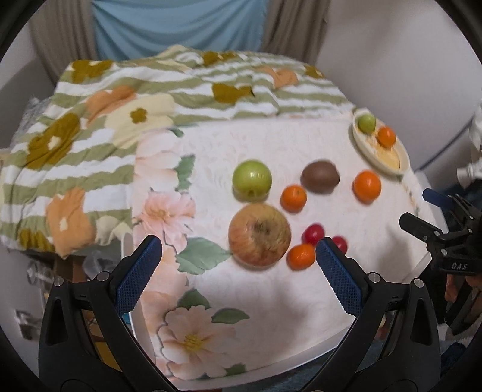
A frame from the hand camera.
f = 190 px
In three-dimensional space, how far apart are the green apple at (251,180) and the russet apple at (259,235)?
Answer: ~3.0 in
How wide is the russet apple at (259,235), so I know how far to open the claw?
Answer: ~2.8 in
